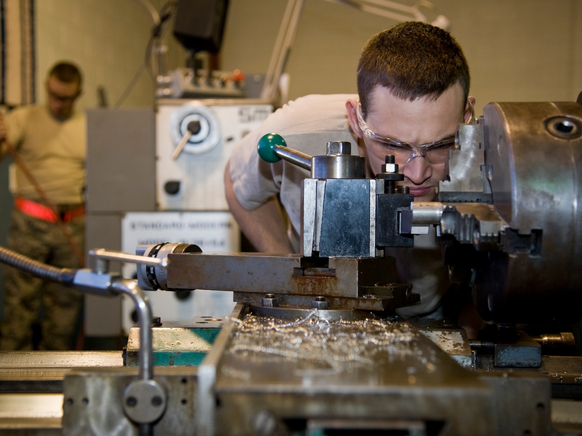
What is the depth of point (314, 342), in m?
0.596
